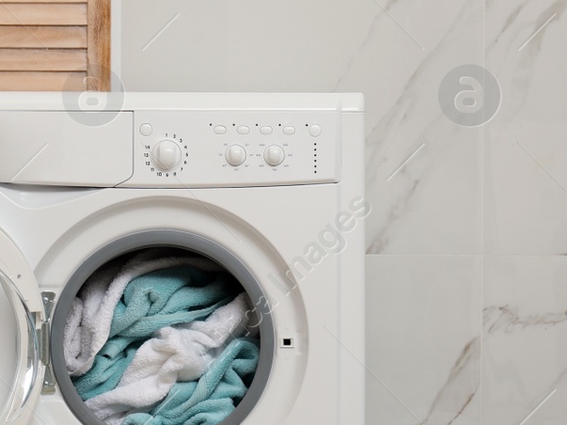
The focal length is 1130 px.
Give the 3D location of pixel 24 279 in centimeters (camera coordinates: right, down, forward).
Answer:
(-41, 11, 179)

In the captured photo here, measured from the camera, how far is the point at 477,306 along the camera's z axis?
2.21 metres

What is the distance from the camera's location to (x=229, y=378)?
1.88m

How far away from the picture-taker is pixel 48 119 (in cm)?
187

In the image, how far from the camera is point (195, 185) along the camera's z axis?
1.88 meters

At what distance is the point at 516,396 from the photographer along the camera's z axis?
2203 mm

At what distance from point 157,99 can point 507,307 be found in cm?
82

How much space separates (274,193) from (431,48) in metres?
0.55

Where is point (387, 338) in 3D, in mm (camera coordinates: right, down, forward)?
(205, 247, 2206)

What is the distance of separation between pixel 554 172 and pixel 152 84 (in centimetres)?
81

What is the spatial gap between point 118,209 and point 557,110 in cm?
91

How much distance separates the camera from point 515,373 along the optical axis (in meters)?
2.21

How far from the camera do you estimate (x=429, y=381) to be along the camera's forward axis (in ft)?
7.21

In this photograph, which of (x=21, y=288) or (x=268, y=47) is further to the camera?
(x=268, y=47)

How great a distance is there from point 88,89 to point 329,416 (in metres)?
0.80

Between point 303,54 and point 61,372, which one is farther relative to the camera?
point 303,54

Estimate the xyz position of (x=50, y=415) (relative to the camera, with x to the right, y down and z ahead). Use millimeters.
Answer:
(-383, 333, 1833)

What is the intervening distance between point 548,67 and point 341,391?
2.68 ft

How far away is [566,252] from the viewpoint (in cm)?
222

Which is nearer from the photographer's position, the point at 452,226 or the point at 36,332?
the point at 36,332

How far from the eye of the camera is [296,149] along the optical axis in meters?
1.90
